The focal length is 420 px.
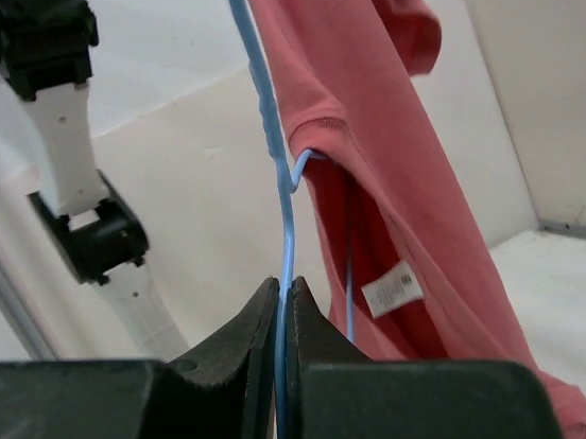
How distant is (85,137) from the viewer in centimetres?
42.5

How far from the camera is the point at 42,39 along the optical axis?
1.105ft

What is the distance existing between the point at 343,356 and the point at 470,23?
0.95 meters

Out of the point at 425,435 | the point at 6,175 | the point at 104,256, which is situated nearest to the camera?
the point at 425,435

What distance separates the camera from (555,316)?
0.62m

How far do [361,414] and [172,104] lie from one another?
80.9cm

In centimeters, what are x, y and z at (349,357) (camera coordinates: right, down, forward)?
(1.1, 2.6, 7.8)

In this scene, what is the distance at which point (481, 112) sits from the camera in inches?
34.94

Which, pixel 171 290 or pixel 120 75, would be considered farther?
pixel 171 290

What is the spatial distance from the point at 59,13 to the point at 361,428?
0.39 m

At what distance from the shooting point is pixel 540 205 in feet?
3.06

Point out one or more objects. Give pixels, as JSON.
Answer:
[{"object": "shirt", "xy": [383, 103]}, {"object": "white label", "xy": [394, 291]}]

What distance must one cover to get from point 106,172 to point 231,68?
300 mm

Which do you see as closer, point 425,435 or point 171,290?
point 425,435

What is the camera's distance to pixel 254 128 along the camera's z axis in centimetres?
80.8

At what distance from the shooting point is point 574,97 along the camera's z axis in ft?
2.44

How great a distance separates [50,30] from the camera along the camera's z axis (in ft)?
1.10

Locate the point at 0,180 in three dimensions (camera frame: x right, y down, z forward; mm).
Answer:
(-477, -63, 688)
